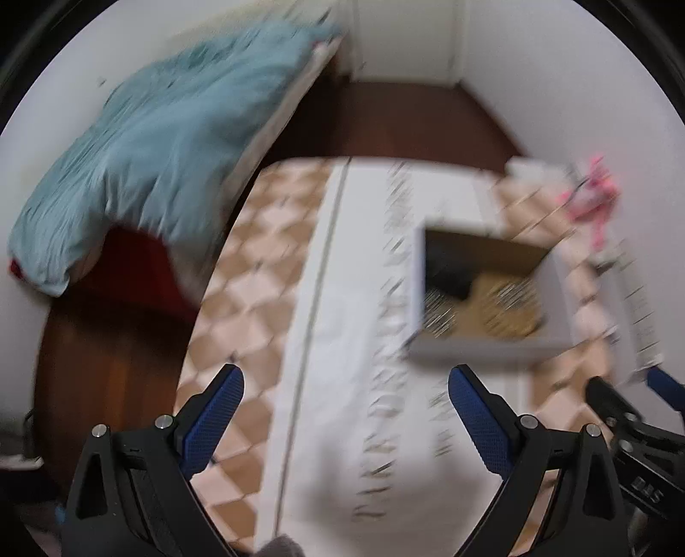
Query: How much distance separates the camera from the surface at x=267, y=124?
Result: 532 mm.
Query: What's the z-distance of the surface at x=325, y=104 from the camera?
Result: 1483 mm.
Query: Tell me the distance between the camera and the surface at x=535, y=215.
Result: 333 mm.
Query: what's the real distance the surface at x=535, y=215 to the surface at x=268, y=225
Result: 422 mm.
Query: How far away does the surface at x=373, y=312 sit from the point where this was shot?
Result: 281 mm.
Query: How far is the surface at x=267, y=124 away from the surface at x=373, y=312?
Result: 547 mm.
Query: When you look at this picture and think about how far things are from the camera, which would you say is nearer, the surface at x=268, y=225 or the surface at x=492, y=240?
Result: The surface at x=492, y=240.
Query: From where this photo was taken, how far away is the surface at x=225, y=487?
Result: 197 mm.
